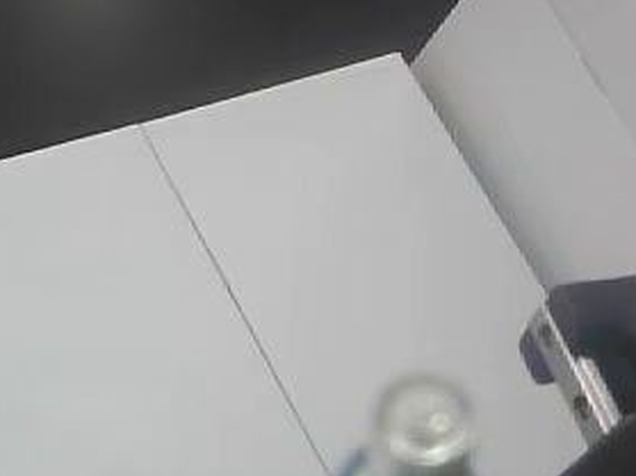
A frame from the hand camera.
Report the depth value at the surface at (92, 278). In m, please. Number only. 1.17
Report the depth value at the surface at (286, 265). In m, please. Number only. 1.25
Report the depth value at the surface at (333, 212). In m, please. Number only. 1.31
Report the depth value at the surface at (484, 135). In m, please. Number only. 1.42
Report the depth value at the surface at (149, 21). In m, please. Number only. 1.71
Report the depth value at the surface at (219, 194). In m, please. Number only. 1.27
